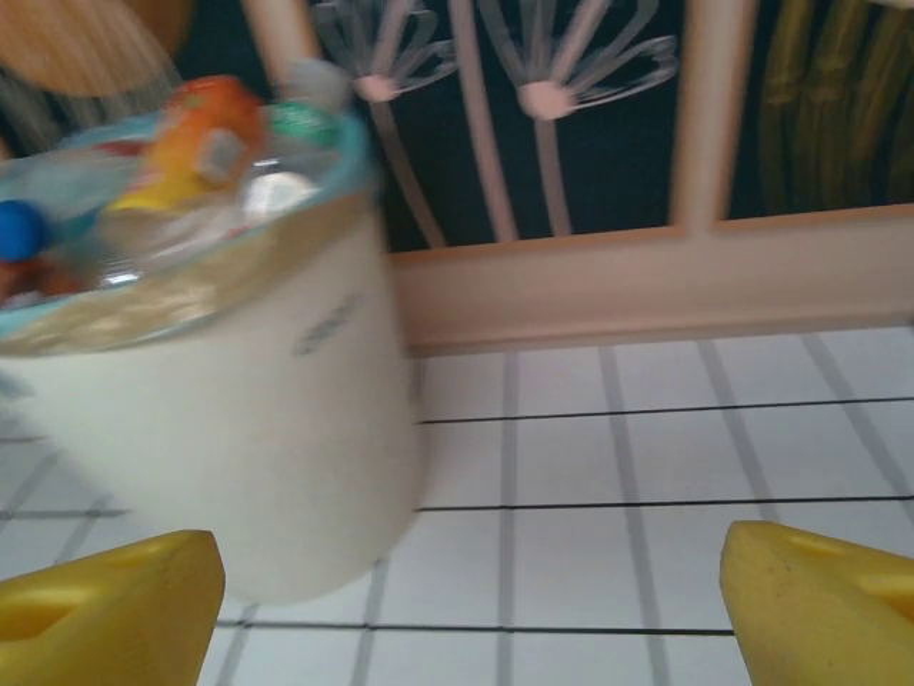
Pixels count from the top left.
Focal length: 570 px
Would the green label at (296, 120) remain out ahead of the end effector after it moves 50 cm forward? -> no
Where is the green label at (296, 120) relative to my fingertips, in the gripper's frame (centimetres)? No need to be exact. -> left by 10 cm, up by 4 cm and forward by 31 cm
